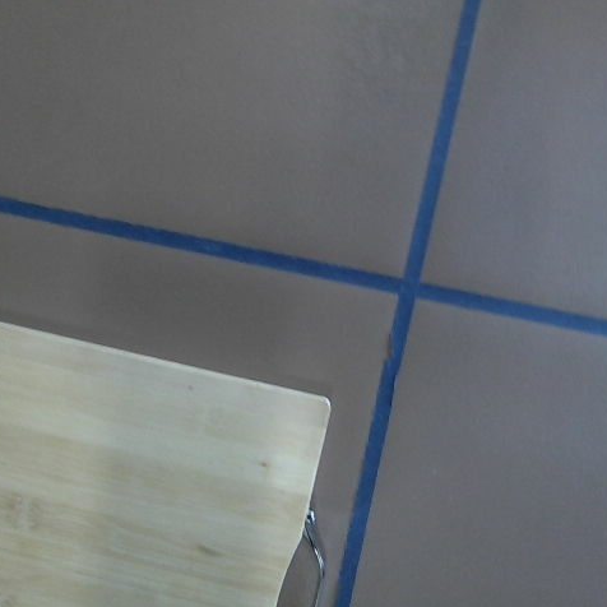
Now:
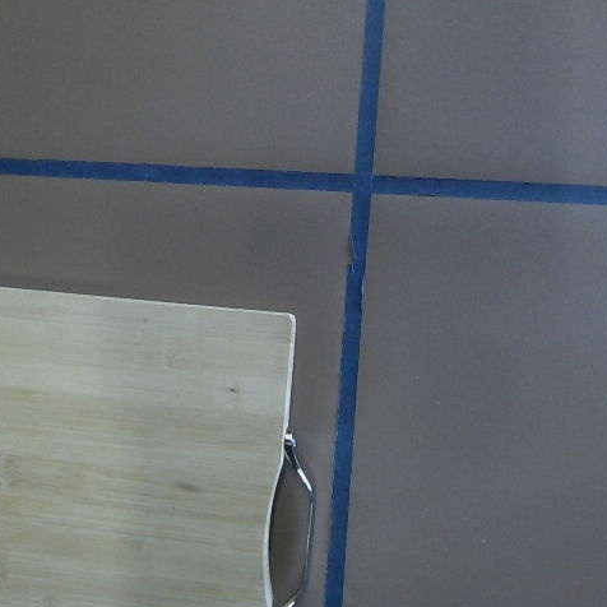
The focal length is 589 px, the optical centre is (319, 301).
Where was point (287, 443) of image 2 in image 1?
[308, 520]
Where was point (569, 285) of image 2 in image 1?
[580, 407]
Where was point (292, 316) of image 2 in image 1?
[328, 401]
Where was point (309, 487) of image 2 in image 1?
[320, 563]
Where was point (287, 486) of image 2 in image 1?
[299, 558]
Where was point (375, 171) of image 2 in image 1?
[422, 279]
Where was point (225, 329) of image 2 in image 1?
[264, 406]
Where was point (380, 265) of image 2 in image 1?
[415, 365]
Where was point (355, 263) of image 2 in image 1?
[392, 359]
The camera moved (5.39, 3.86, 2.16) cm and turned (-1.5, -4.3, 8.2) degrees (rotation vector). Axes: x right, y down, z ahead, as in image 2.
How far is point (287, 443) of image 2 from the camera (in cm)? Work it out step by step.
Match in image 1: (308, 520)
Lens distortion: small
Corrected for the turn = (308, 520) rotated by (1.5, 4.3, -8.2) degrees = (382, 500)
Parallax in x = 382 - 287 = 95 px
Pixels from centre = 382 - 319 = 63 px
Depth = (focal length * move right - pixels from centre * move ahead) / parallax = (589 * 5.39 - 63 * 2.16) / 95 = (3174.71 - 136.08) / 95 = 3038.63 / 95 = 32.0 cm
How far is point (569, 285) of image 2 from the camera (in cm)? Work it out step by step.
Match in image 1: (580, 407)
Lens distortion: small
Corrected for the turn = (580, 407) rotated by (1.5, 4.3, -8.2) degrees = (646, 352)
Parallax in x = 646 - 569 = 77 px
Pixels from centre = 646 - 319 = 327 px
Depth = (focal length * move right - pixels from centre * move ahead) / parallax = (589 * 5.39 - 327 * 2.16) / 77 = (3174.71 - 706.32) / 77 = 2468.39 / 77 = 32.1 cm
